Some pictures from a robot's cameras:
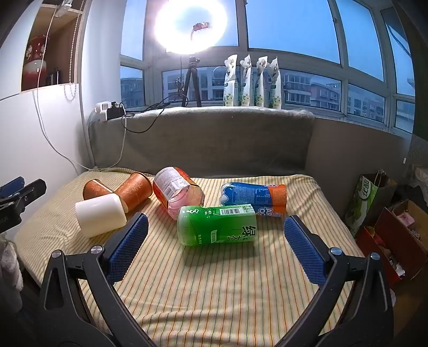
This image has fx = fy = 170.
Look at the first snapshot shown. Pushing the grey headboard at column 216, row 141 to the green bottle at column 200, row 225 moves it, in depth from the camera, closer
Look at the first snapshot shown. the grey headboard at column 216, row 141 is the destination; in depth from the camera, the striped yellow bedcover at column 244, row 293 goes farther
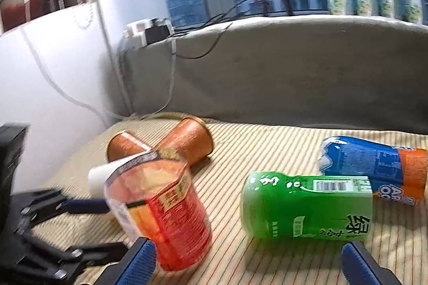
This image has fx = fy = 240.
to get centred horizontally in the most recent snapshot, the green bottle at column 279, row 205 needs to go left.
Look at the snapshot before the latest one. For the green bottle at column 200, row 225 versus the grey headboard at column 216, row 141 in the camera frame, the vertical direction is down.
